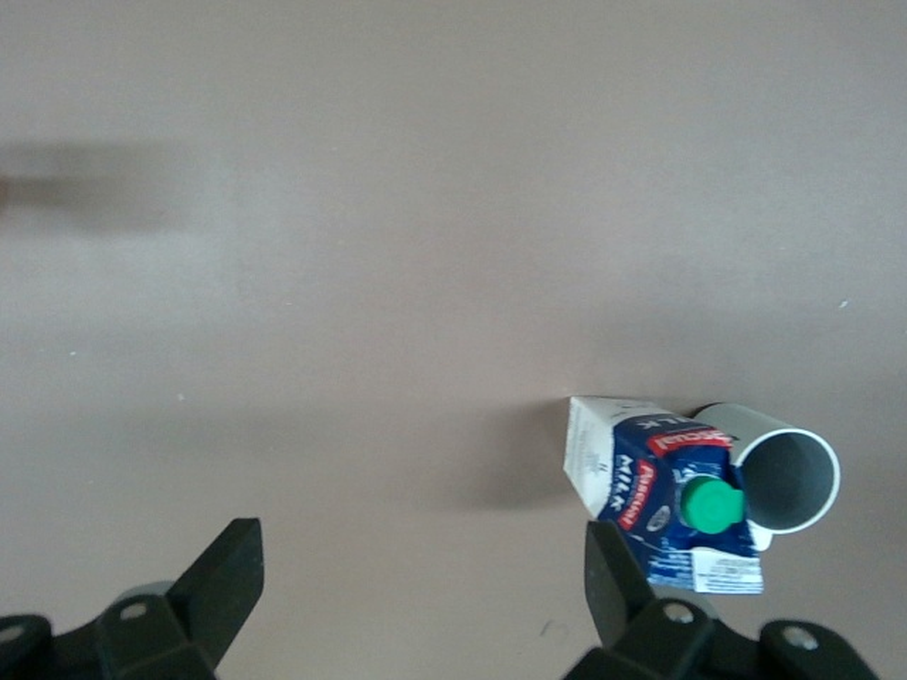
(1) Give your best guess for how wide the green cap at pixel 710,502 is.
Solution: 36 millimeters
